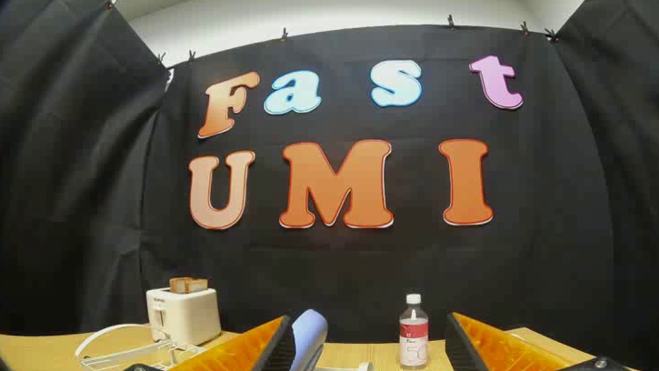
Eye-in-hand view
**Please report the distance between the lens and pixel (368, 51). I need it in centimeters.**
107.5cm

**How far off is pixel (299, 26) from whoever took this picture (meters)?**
1.253m

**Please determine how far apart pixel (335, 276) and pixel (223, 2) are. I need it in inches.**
75.9in

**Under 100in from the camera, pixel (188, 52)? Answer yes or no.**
yes

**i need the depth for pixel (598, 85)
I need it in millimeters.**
667mm

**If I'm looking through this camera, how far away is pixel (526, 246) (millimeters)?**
727mm

